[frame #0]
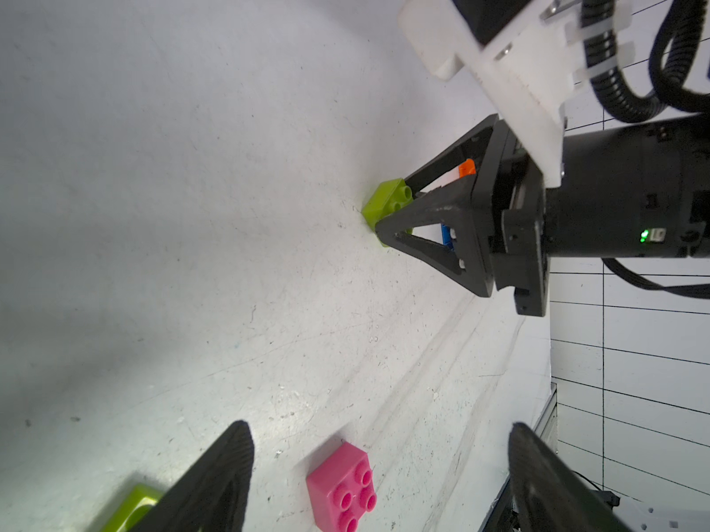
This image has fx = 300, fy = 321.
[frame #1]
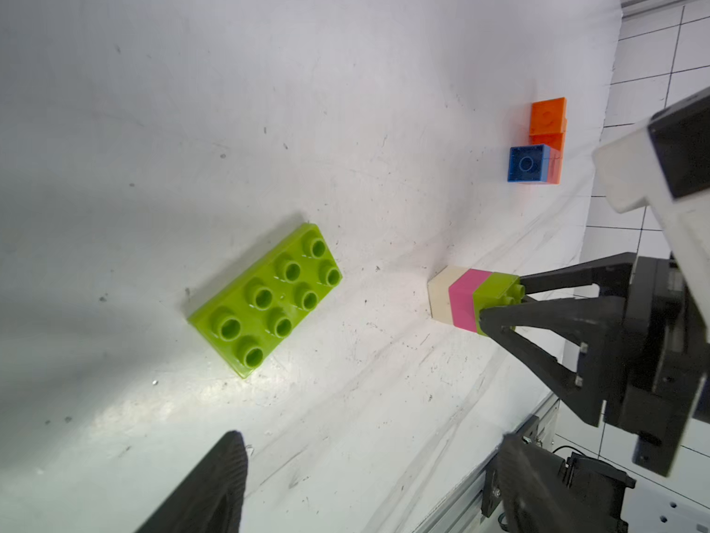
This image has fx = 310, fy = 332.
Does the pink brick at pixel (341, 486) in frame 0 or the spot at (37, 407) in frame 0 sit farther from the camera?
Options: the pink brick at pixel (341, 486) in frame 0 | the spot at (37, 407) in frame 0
the pink brick at pixel (341, 486) in frame 0
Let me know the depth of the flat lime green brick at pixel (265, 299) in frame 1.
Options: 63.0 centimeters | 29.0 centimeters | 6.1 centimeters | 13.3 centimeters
13.3 centimeters
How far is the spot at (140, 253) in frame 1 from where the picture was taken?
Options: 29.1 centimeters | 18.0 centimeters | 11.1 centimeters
11.1 centimeters
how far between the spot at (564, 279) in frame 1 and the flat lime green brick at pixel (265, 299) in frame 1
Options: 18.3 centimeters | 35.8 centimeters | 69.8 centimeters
18.3 centimeters
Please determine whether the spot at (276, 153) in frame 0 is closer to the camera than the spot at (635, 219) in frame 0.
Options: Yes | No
No
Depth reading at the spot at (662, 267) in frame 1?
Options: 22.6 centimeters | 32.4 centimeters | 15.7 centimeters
15.7 centimeters
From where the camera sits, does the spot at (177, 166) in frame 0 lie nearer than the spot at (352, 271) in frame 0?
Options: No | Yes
Yes
